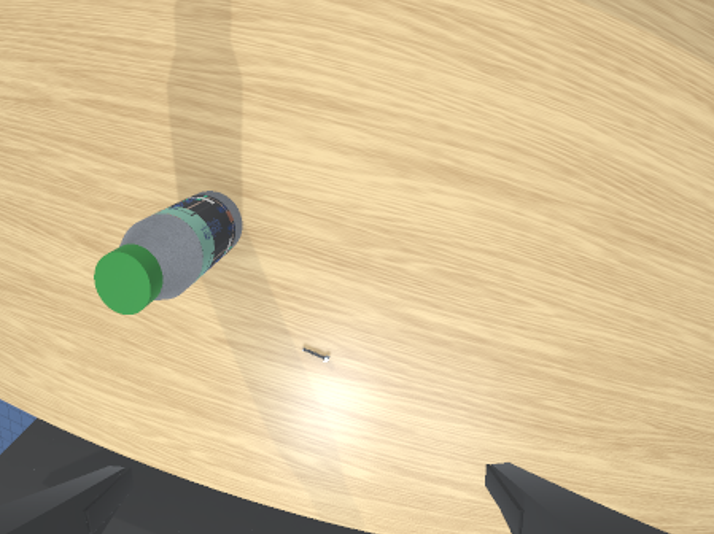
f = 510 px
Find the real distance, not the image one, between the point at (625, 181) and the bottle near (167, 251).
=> 272 mm.
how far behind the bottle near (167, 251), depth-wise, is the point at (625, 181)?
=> 64 mm.
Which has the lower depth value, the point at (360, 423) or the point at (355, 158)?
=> The point at (355, 158).
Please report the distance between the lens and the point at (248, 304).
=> 336 mm.
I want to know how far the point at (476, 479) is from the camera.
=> 367 mm.
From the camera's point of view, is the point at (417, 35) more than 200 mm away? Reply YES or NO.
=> YES.
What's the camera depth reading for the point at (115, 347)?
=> 357 mm.
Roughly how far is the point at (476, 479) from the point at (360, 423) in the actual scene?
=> 106 mm.
